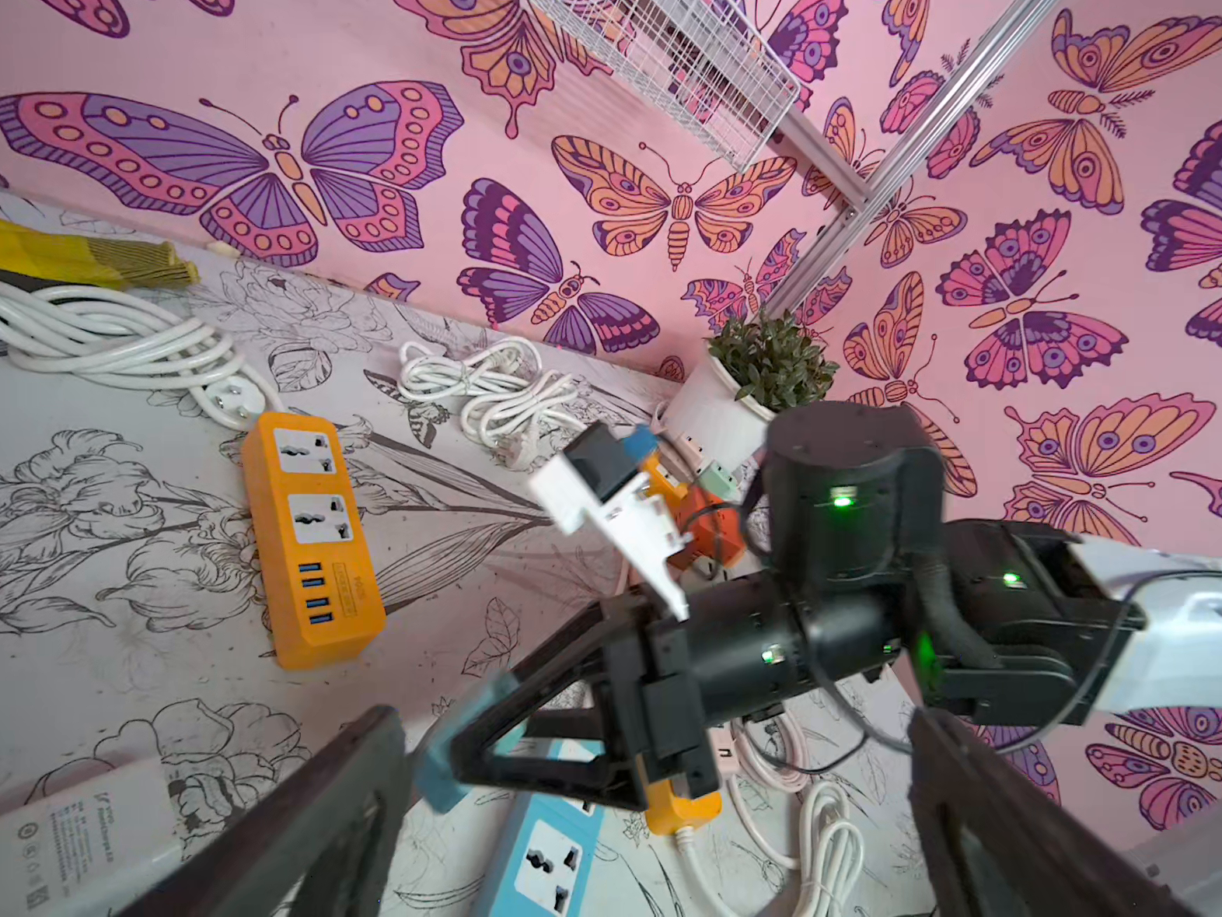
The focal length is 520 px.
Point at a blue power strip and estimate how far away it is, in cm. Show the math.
Position in the image: (549, 837)
Edges: (497, 852), (588, 873)
Size in pixels = sqrt((588 - 497)^2 + (873 - 852)^2) = 93 px
Actual size: about 5.3 cm
Depth = focal length * actual size / size in pixels = 520 * 5.3 / 93 = 29.6 cm
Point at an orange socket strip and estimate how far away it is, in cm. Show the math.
Position in the image: (326, 610)
Edges: (291, 413), (335, 661)
Size in pixels = sqrt((335 - 291)^2 + (661 - 413)^2) = 252 px
Actual size: about 16.0 cm
Depth = focal length * actual size / size in pixels = 520 * 16.0 / 252 = 33.0 cm
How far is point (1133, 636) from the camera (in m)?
0.200
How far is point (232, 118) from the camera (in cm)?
43.3
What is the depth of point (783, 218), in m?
0.808
